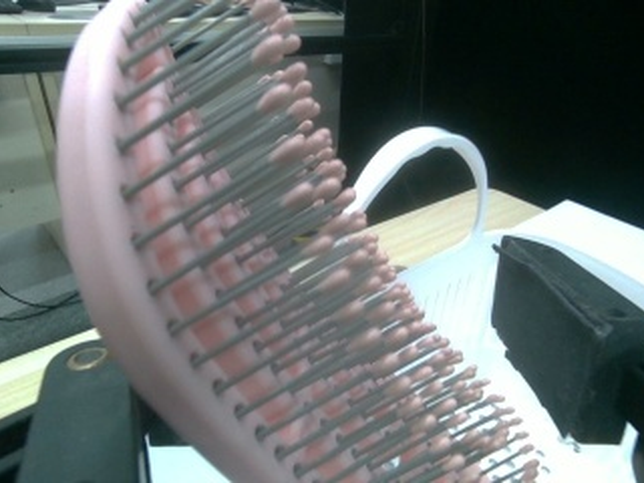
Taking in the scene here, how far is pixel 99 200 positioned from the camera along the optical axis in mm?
50

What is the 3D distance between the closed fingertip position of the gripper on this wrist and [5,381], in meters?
0.26

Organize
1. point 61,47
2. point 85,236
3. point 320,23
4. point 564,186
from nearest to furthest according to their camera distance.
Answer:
point 85,236 < point 61,47 < point 564,186 < point 320,23

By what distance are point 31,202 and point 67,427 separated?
1305 millimetres

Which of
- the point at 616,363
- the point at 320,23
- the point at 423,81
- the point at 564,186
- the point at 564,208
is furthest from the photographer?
the point at 320,23

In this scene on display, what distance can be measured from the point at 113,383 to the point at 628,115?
120.1 cm

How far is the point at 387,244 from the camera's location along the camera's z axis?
1.431 ft

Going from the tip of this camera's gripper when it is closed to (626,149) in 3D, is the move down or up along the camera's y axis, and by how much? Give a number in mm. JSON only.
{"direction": "up", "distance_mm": 218}

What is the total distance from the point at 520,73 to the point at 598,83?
0.721 ft

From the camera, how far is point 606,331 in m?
0.07

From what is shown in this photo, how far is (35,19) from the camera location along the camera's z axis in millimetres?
1018

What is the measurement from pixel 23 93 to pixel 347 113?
808 mm

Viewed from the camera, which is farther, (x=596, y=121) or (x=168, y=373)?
(x=596, y=121)

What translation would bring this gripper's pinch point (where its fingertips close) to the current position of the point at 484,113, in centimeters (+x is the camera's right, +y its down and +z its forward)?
(47.8, -39.3, 119.6)

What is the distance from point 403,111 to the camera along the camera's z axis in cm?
134.5

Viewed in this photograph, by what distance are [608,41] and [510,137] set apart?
0.33 metres

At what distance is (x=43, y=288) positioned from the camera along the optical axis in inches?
50.89

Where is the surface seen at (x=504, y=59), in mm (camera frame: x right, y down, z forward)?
(511, -511, 1214)

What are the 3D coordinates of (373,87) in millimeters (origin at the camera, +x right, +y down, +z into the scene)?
(148, -444, 1256)

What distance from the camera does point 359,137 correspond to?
52.32 inches

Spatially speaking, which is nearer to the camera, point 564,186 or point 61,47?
point 61,47

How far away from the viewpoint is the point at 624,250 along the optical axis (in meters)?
0.40

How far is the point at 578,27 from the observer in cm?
103.4

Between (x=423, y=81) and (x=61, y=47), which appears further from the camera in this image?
(x=423, y=81)

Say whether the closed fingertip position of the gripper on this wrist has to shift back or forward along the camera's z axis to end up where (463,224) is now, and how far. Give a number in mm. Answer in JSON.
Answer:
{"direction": "forward", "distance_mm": 358}

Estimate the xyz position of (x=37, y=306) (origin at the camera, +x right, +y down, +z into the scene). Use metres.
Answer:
(-0.778, 0.179, 1.194)

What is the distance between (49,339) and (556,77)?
147.7 centimetres
